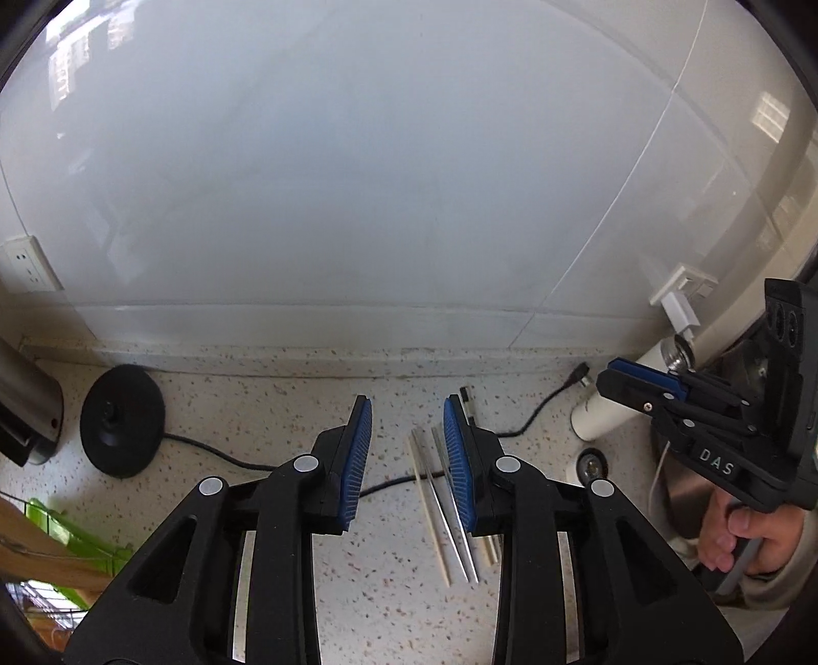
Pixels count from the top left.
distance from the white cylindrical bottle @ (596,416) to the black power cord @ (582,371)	0.099 metres
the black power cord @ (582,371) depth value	0.454 metres
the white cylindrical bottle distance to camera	0.374 metres
